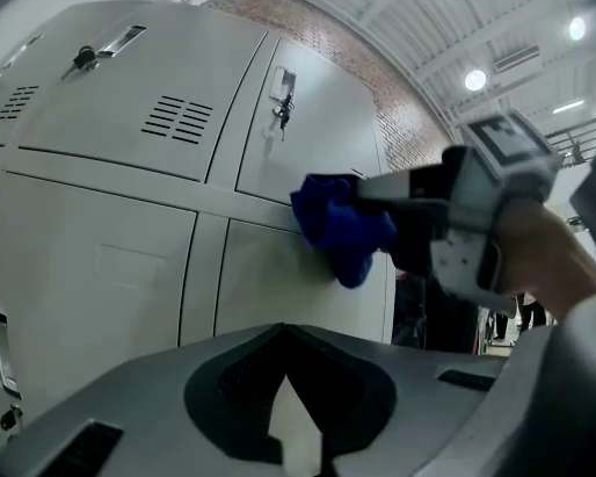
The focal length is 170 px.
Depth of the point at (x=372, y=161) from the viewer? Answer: Around 12.3 inches
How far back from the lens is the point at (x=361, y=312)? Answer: Around 9.3 inches
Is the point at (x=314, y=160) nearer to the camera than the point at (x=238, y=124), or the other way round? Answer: The point at (x=238, y=124)
